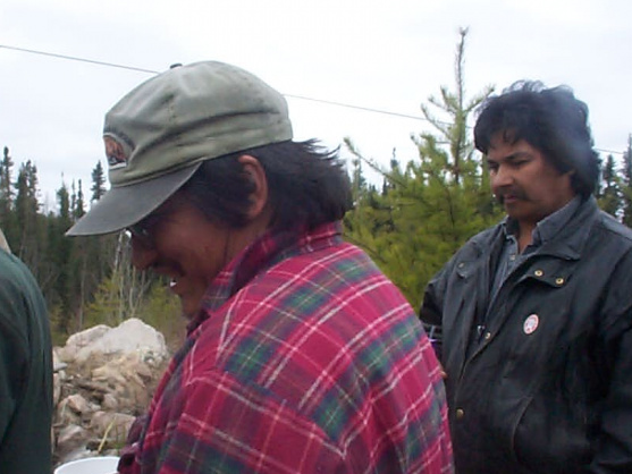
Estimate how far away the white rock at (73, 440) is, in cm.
630.1
